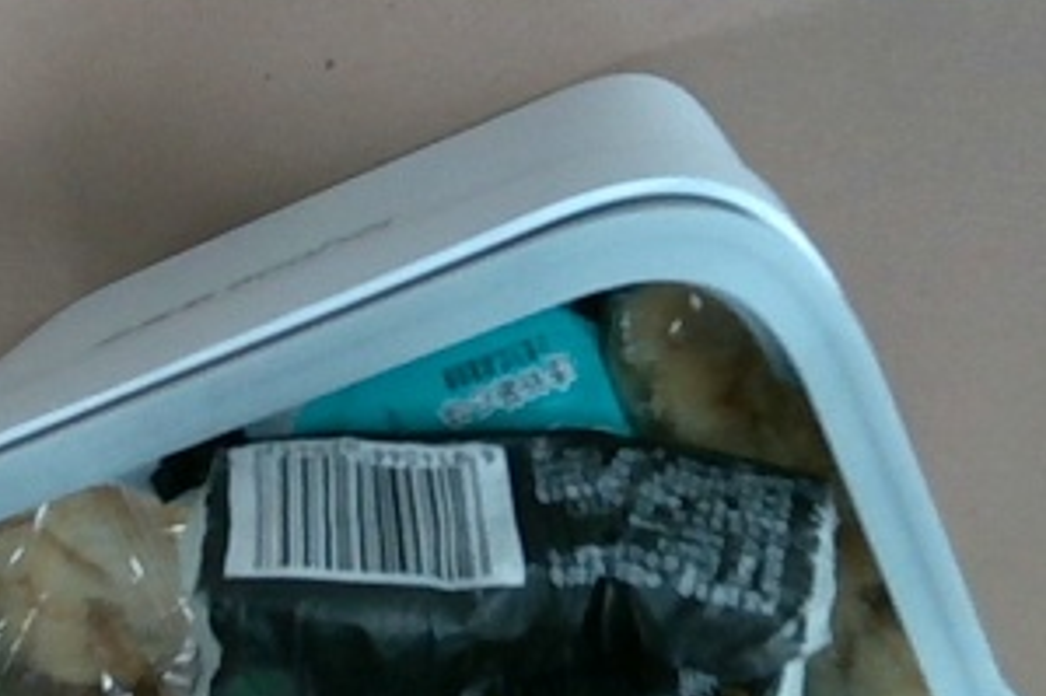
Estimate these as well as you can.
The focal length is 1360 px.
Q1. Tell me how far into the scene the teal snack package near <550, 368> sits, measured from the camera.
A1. around 0.169 m

